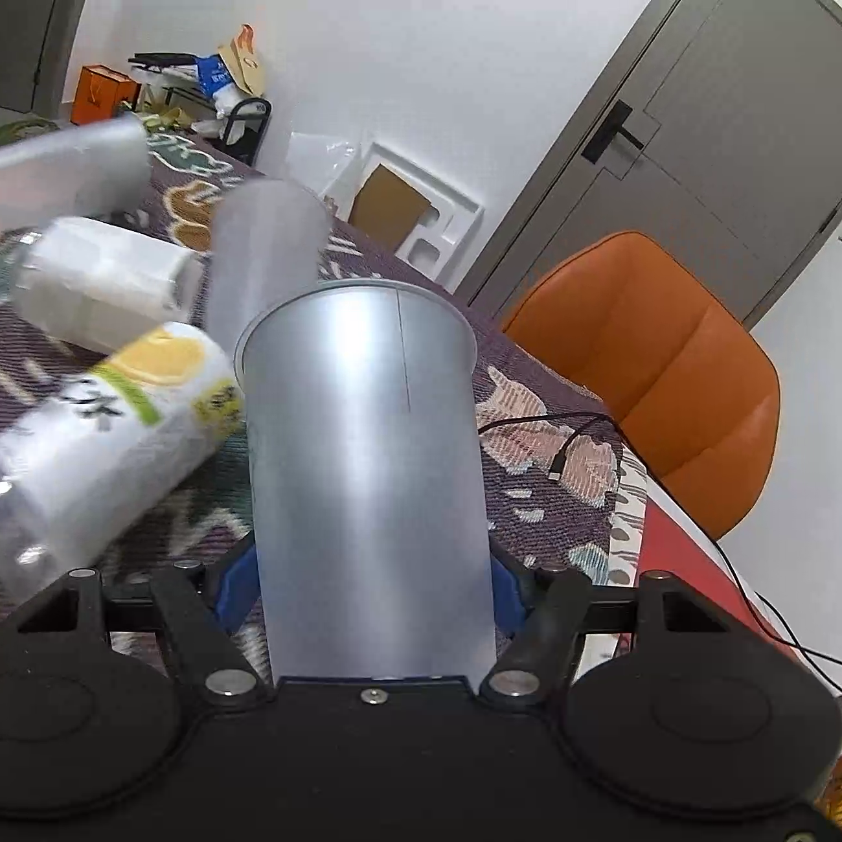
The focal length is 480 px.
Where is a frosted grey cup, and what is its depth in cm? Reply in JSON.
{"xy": [366, 466], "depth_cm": 10.7}
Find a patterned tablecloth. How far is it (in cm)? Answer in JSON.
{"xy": [541, 499], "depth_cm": 31.7}
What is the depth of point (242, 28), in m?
1.355
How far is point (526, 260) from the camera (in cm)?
147.8
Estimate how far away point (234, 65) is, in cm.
136.6
